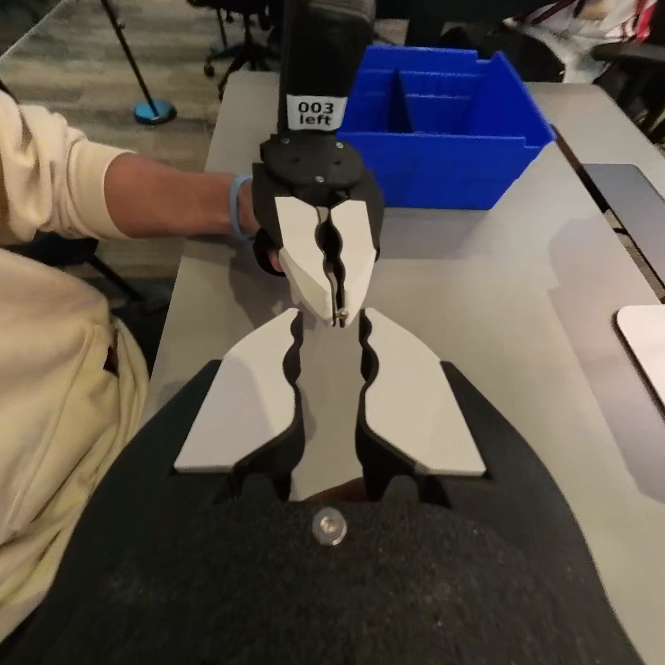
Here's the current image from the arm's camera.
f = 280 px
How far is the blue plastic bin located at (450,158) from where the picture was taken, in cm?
roughly 32.2cm
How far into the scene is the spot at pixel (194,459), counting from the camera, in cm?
roughly 6.4cm
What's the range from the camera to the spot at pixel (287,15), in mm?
roughly 139mm
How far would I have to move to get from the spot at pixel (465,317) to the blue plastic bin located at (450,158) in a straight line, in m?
roughly 0.184m
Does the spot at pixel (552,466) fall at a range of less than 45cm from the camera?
yes
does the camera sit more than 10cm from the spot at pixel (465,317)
yes
